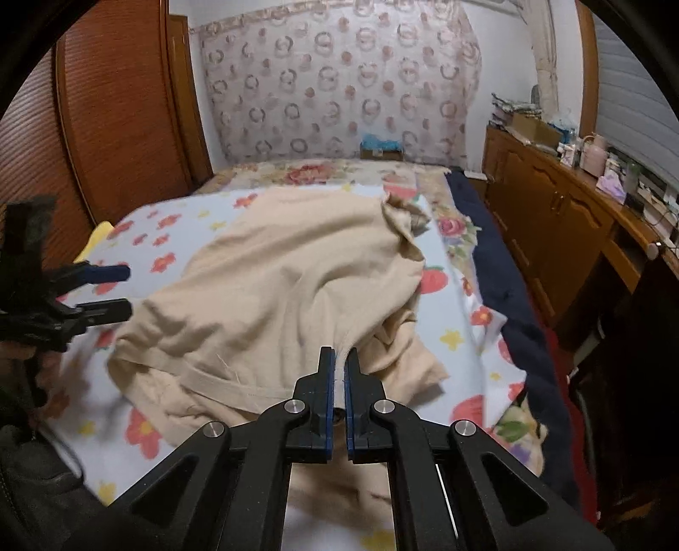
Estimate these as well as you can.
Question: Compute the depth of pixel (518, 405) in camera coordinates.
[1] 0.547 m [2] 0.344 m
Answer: 2

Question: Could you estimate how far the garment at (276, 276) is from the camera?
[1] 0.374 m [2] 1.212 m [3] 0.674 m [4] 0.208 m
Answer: 4

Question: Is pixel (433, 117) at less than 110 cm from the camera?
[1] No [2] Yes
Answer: 1

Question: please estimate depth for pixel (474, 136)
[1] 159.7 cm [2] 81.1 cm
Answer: 1

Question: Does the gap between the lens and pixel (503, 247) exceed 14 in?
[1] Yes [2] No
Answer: 1

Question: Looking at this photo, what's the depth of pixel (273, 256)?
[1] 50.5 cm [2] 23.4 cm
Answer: 2

